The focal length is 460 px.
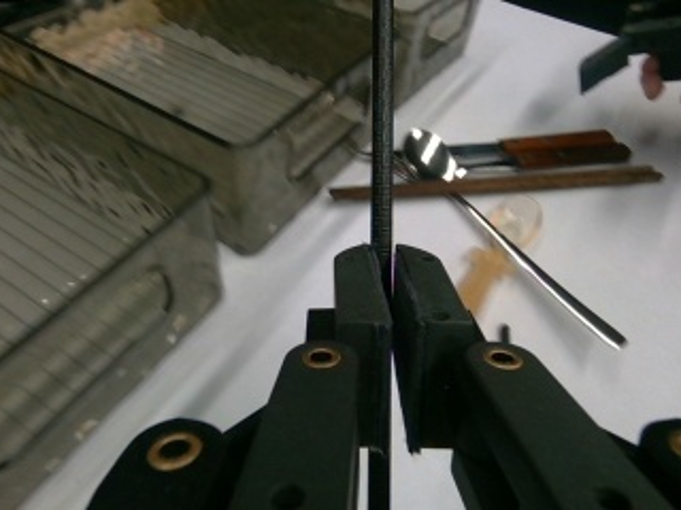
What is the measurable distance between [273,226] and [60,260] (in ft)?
0.370

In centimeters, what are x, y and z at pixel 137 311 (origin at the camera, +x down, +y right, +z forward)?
(2.2, -7.8, 17.7)

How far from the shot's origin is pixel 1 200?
264mm

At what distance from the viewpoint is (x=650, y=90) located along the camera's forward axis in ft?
1.065

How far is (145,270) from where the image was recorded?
0.552 ft

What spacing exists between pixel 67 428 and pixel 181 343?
59 mm

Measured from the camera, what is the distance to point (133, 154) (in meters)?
0.203

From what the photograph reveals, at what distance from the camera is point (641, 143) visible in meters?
0.367

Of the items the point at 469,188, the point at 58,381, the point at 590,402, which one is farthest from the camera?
the point at 469,188

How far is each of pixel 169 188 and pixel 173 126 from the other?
2.9cm

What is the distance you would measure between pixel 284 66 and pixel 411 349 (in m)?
0.332

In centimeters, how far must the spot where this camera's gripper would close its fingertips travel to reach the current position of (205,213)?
10.0

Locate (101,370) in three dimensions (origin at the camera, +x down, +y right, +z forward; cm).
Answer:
(4.4, -9.1, 17.5)

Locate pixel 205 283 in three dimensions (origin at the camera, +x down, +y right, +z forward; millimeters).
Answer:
(13, -63, 214)

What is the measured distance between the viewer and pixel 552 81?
0.414 meters

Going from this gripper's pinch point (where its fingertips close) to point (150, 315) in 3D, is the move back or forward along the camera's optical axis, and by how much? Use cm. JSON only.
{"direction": "forward", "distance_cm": 7.3}

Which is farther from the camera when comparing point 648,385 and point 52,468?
point 648,385

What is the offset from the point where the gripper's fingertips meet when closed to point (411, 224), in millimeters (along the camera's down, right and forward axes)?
(-27, 34, 173)

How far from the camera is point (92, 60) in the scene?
14.41 inches

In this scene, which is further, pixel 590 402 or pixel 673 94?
pixel 673 94

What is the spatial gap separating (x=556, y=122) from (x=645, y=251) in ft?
0.448

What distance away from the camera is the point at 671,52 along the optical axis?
305 mm

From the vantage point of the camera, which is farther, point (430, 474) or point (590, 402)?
point (590, 402)

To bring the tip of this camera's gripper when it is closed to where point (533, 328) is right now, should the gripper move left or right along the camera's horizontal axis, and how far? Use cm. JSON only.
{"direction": "right", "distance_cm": 9.3}

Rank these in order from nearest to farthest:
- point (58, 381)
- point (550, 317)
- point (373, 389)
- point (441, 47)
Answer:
point (373, 389)
point (58, 381)
point (550, 317)
point (441, 47)

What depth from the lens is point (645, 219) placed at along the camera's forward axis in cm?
31.1

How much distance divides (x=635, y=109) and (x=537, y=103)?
0.090 meters
